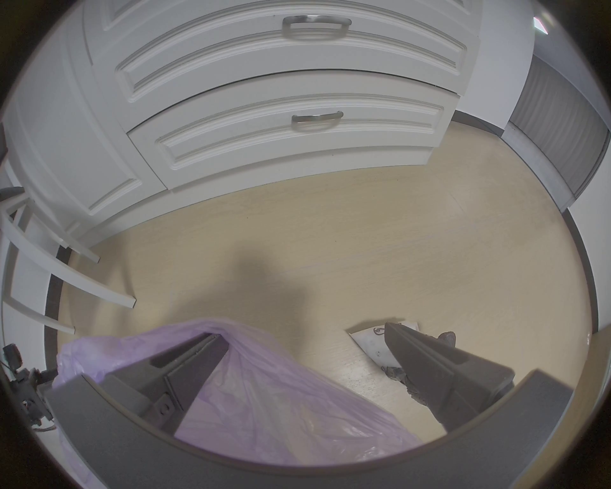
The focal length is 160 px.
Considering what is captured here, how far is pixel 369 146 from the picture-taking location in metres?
0.382

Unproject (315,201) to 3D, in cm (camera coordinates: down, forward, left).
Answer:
(-10.8, 40.0, -2.6)

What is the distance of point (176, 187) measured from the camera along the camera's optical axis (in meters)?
0.356

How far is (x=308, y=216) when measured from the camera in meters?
0.379

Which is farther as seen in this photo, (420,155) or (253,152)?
(420,155)

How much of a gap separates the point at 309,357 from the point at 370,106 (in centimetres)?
50.9

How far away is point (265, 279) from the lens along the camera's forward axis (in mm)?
312

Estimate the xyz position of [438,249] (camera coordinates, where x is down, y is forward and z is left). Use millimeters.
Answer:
(11, 319, -310)

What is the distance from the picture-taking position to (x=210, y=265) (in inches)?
13.09

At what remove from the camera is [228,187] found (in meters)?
0.414

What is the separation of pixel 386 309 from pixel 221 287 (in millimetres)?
322

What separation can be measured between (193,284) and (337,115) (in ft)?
1.558

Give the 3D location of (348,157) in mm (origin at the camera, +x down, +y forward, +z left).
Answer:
(-238, 408, -116)

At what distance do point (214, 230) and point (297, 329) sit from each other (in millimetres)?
299

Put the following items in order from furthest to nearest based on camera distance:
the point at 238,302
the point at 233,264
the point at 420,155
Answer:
1. the point at 420,155
2. the point at 233,264
3. the point at 238,302

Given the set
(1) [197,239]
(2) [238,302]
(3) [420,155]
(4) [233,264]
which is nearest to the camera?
(2) [238,302]

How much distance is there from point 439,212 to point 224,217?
0.574 m

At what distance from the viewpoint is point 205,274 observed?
323 mm

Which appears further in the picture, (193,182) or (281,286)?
(193,182)

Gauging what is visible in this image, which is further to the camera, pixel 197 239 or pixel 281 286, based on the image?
pixel 197 239

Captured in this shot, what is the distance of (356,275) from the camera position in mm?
306

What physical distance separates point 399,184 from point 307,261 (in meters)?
0.348

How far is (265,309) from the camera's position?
11.20 inches
